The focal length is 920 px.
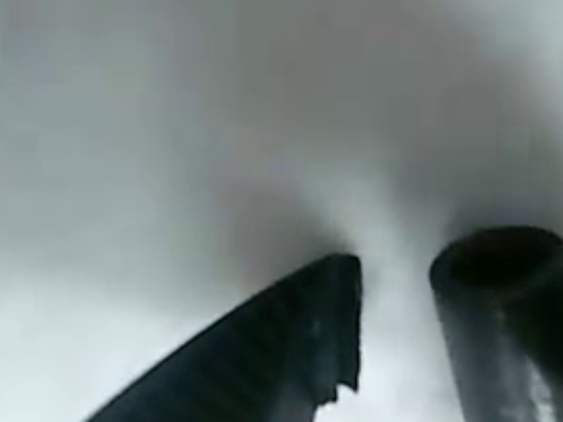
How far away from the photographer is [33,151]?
108 millimetres

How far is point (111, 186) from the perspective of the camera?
0.111 meters

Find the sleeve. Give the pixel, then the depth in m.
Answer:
(521, 374), 0.110 m

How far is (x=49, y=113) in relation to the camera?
0.348 feet

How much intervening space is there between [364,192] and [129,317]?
0.107 feet

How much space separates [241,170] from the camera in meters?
0.111

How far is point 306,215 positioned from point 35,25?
1.48 inches

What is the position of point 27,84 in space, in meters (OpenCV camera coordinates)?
(-0.027, -0.014, 0.105)

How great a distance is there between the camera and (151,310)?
11.8cm

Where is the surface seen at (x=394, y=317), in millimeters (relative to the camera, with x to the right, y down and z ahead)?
(15, 14, 122)

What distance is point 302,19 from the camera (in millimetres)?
105

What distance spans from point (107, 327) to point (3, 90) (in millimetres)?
32

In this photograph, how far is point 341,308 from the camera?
0.373 feet

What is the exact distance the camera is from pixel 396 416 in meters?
0.129

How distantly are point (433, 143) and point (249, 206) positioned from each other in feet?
0.078
